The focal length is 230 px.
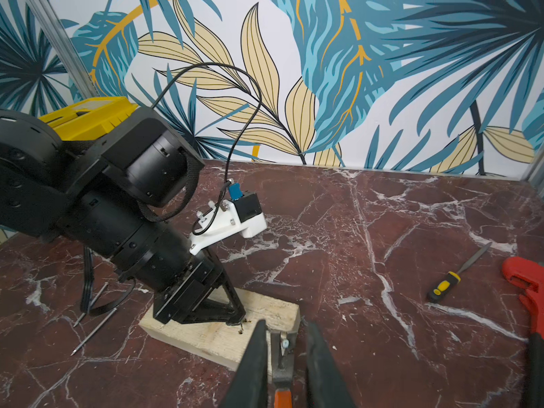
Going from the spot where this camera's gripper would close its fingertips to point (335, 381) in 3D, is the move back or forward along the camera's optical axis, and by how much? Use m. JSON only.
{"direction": "back", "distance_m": 0.036}

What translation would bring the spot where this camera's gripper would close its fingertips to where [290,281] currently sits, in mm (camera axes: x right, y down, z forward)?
(25, 69, 280)

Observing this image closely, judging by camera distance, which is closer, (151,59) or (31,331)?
(31,331)

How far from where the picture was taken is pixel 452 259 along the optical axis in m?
0.362

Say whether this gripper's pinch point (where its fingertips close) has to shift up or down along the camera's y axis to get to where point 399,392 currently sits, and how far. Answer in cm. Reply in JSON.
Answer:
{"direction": "down", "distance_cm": 15.0}

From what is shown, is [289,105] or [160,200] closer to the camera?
[160,200]

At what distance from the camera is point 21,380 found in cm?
32.8

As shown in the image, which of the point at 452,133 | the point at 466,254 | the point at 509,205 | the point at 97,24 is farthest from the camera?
the point at 97,24

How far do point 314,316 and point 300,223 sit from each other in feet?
0.589

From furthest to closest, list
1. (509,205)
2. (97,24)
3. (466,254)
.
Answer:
(97,24) > (509,205) > (466,254)

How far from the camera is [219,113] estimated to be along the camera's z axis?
66.2cm

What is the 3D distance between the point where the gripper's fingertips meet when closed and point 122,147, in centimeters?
18.0

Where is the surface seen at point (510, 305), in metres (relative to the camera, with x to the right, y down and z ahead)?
(0.331, 0.131, 0.300)

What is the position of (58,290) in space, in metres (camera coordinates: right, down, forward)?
(-0.374, 0.143, 0.429)

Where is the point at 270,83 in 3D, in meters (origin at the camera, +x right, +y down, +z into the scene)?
(-0.003, -0.280, 0.569)

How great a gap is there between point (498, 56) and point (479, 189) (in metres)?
0.240

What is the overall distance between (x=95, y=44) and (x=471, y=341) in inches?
39.78

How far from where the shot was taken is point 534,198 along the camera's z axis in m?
0.427

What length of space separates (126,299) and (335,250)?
36.1 centimetres

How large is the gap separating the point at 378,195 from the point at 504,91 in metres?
0.306

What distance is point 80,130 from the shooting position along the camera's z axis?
56.0cm

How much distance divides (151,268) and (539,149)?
0.750m

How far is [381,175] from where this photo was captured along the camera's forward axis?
1.805 feet

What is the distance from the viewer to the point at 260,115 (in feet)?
2.055

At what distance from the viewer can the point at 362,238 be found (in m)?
0.417

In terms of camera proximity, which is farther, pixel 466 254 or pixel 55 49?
pixel 55 49

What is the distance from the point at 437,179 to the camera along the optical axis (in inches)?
20.08
